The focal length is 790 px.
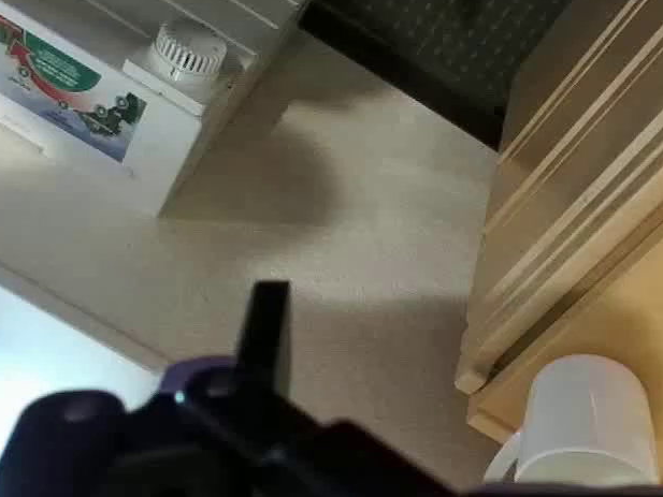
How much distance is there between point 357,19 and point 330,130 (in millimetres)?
313

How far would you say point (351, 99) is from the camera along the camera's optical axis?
1.077 metres

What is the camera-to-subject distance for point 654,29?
670 millimetres

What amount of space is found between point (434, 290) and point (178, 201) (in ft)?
0.977

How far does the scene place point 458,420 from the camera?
2.540 feet

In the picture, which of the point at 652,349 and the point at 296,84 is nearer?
the point at 652,349

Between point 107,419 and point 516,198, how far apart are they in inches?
27.44

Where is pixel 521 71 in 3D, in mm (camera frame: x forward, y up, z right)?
(1139, 261, 280)

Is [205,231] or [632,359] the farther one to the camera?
[205,231]

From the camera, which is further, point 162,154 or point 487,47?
point 487,47

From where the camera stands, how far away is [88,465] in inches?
3.82

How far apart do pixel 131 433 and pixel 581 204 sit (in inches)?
20.68

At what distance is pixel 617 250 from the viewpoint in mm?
531

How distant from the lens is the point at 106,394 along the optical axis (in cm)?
11.1

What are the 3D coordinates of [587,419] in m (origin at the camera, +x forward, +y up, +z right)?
(0.494, -0.108, 0.162)

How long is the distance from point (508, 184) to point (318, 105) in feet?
1.018

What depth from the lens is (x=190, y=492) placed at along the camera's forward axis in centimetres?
11.6

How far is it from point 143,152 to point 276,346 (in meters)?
0.630

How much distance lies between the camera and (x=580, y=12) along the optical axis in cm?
99.5

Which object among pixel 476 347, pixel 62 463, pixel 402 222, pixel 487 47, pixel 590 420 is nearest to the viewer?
pixel 62 463

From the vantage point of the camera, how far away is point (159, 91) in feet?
2.232

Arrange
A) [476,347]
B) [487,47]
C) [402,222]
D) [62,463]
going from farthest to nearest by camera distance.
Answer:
[487,47], [402,222], [476,347], [62,463]

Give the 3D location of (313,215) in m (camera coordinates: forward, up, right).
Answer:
(0.878, 0.037, -0.020)
